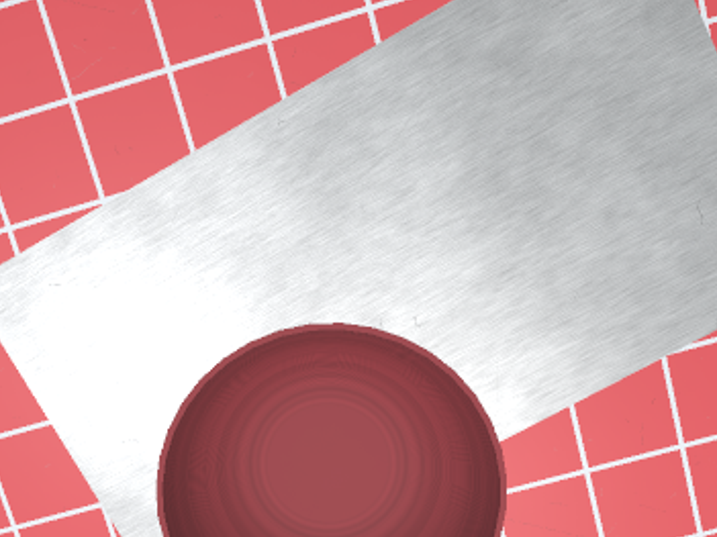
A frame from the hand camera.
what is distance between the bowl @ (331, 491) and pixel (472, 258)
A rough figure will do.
14cm
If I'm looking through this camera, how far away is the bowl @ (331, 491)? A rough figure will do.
31cm
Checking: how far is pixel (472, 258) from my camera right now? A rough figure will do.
32cm
